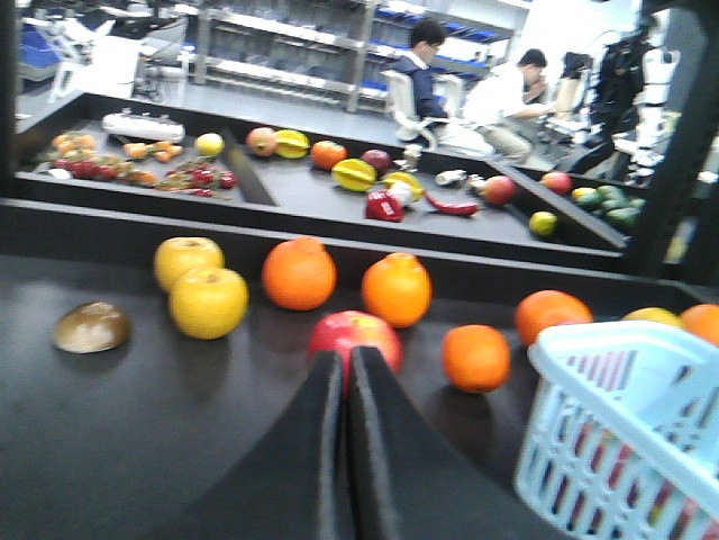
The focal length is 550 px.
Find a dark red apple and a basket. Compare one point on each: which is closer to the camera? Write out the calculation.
Dark red apple: at (557, 180), depth ≈ 164.2 cm
Basket: at (620, 452), depth ≈ 40.5 cm
Depths: 40.5 < 164.2
Closer to the camera: basket
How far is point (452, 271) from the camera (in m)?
0.85
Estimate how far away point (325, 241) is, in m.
0.80
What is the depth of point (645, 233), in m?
0.95
